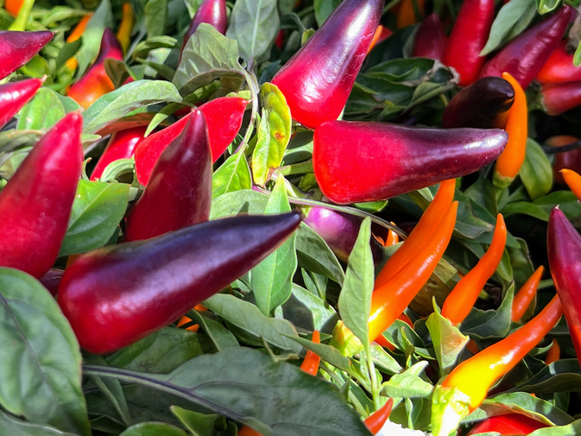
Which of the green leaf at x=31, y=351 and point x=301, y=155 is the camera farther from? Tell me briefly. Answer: Farther: point x=301, y=155
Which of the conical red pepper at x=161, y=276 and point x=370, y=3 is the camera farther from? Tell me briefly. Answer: Farther: point x=370, y=3
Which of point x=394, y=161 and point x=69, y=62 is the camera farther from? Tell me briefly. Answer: Farther: point x=69, y=62
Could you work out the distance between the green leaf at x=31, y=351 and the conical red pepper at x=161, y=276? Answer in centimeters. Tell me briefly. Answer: Roughly 2.8 cm in a straight line.
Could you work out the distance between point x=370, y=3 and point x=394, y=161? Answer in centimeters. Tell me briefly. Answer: approx 4.6 cm
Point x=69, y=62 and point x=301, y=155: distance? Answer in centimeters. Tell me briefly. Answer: Looks like 14.2 cm.
